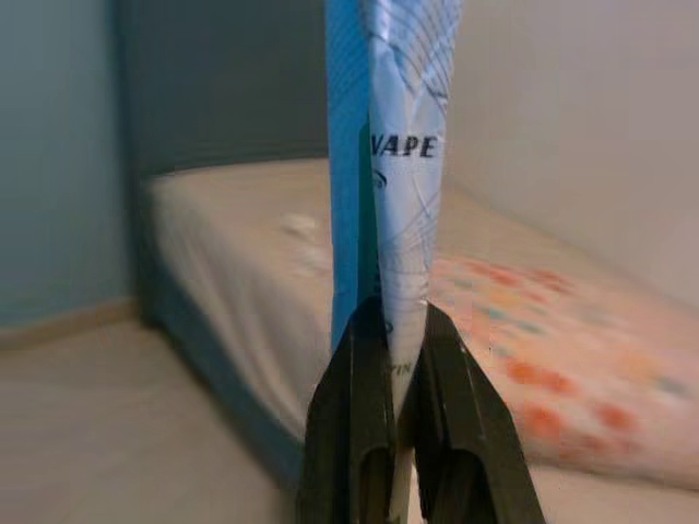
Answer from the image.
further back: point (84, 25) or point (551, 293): Point (84, 25).
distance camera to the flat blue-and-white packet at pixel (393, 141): 6.5 centimetres.
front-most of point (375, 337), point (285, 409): Point (375, 337).
